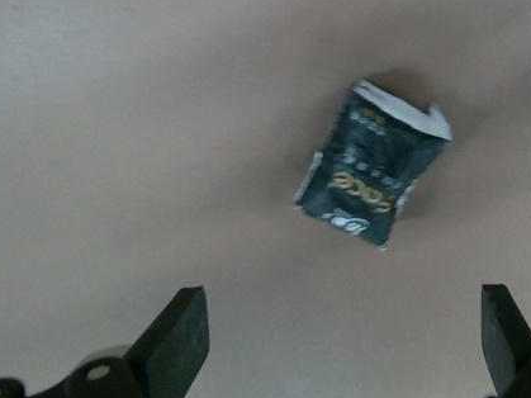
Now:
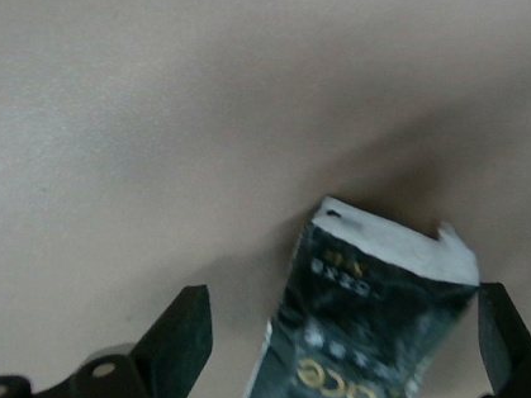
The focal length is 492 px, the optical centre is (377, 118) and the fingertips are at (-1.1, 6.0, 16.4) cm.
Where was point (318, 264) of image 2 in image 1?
[357, 114]
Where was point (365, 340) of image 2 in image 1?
[380, 161]
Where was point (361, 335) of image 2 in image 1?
[378, 158]
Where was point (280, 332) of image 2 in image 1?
[327, 156]
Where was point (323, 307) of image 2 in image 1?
[357, 141]
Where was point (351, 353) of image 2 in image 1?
[370, 169]
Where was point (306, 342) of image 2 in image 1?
[343, 162]
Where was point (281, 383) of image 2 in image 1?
[324, 186]
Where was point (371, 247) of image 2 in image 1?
[389, 109]
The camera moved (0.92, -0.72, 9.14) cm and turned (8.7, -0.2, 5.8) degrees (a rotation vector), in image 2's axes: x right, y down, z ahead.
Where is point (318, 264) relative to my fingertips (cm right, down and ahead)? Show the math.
Same point in image 1: (357, 114)
Lens distortion: small
Corrected for the turn = (357, 114) rotated by (-8.7, 0.2, -5.8) degrees = (362, 191)
Disparity in y = 191 - 264 = -73 px
Pixels from centre = 191 - 118 = 73 px
Depth = (focal length * move down - pixels from centre * move ahead) / disparity = (492 * (-0.72) - 73 * 9.14) / (-73) = (-354.24 - 667.22) / (-73) = -1021.46 / (-73) = 14.0 cm
Right of the camera = (x - centre x) * depth / focal length = (318 - 377) * 14.0 / 492 = -1.7 cm
Down from the camera = (y - centre y) * depth / focal length = (264 - 118) * 14.0 / 492 = 4.2 cm
From the fingertips = (right, down, depth) - fingertips = (-1.7, 4.2, 14.0) - (-1.1, 6.0, 16.4) = (-0.6, -1.8, -2.4) cm
Between the fingers? no
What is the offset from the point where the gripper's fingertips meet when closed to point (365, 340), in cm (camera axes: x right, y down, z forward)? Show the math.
Same point in image 1: (380, 161)
Lens distortion: small
Corrected for the turn = (380, 161) rotated by (-8.7, 0.2, -5.8) degrees = (390, 237)
Disparity in y = 237 - 340 = -103 px
Pixels from centre = 237 - 118 = 119 px
Depth = (focal length * move down - pixels from centre * move ahead) / disparity = (492 * (-0.72) - 119 * 9.14) / (-103) = (-354.24 - 1087.66) / (-103) = -1441.9 / (-103) = 14.0 cm
Right of the camera = (x - centre x) * depth / focal length = (365 - 377) * 14.0 / 492 = -0.3 cm
Down from the camera = (y - centre y) * depth / focal length = (340 - 118) * 14.0 / 492 = 6.3 cm
From the fingertips = (right, down, depth) - fingertips = (-0.3, 6.3, 14.0) - (-1.1, 6.0, 16.4) = (0.8, 0.3, -2.4) cm
Between the fingers? yes
